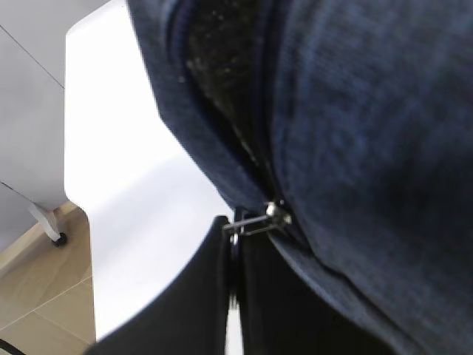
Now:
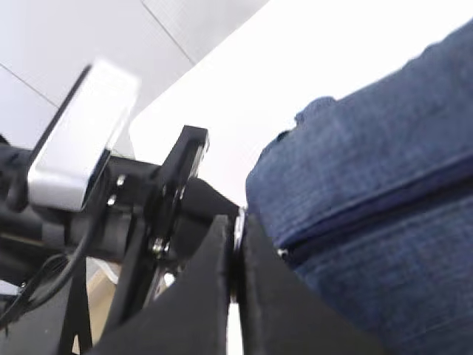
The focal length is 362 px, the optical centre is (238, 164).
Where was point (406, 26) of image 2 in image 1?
out of view
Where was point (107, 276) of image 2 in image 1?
[44, 232]
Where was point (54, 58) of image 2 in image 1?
out of view
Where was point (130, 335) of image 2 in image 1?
on the gripper
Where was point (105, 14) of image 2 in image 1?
out of view
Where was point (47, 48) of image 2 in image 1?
out of view
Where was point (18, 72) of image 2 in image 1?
out of view
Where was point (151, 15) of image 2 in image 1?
out of view
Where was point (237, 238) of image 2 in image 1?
moved
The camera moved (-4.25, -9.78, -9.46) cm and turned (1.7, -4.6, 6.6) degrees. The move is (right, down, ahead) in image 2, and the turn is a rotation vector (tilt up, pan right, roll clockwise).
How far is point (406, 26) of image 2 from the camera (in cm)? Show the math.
Same point in image 1: out of view, so can't triangulate
Depth by eye ~ 48.0 cm
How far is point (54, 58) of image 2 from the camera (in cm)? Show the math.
Same point in image 1: out of view, so can't triangulate
Depth by eye ~ 105.5 cm
